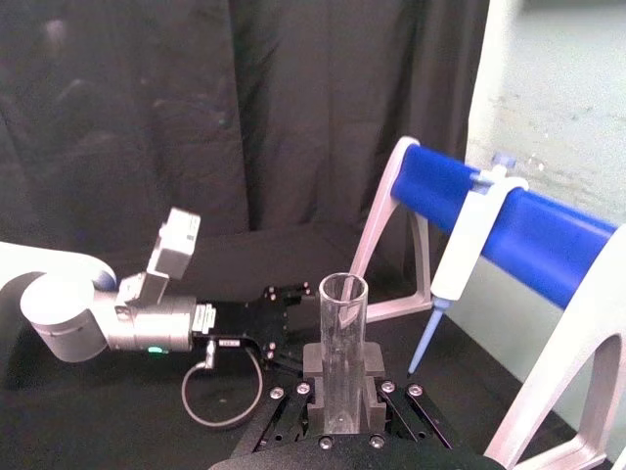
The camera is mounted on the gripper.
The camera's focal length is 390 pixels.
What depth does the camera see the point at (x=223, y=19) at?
63.9 cm, roughly.
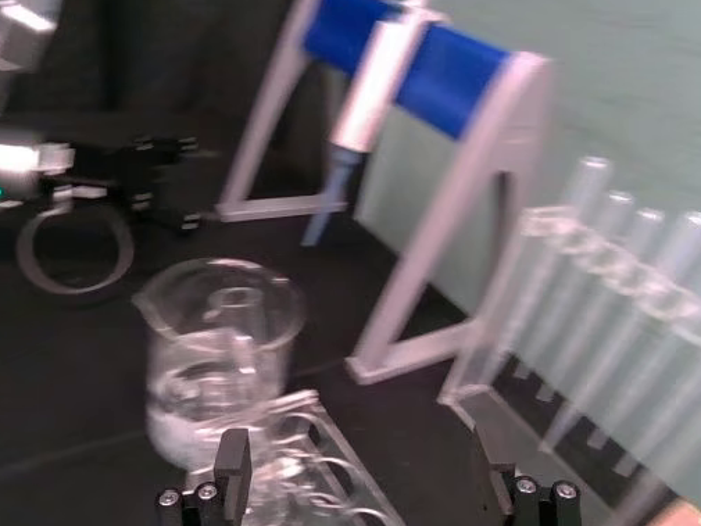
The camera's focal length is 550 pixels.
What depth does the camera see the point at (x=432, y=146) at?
98.3 cm, roughly.
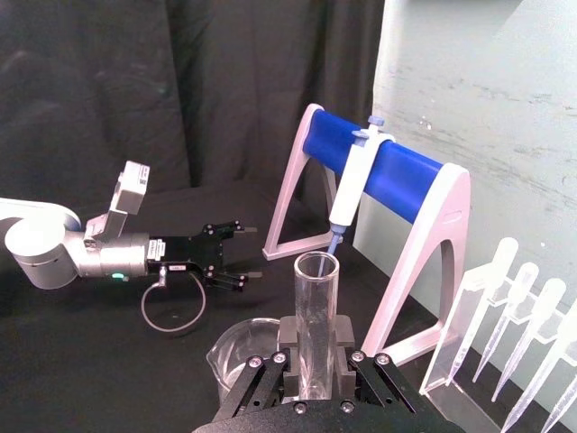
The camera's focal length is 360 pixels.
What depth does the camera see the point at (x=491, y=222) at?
73.9 cm, roughly.
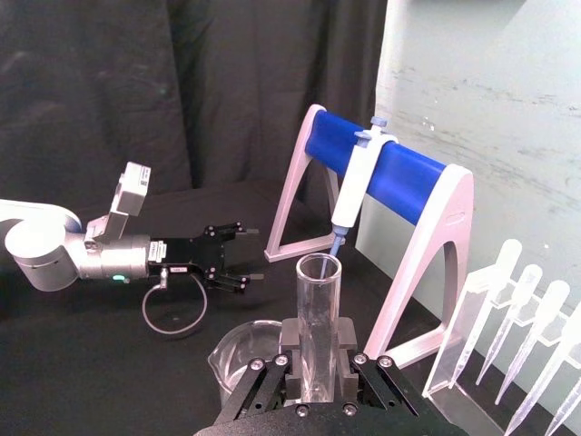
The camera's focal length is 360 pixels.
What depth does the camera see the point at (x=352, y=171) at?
42.2 cm, roughly.
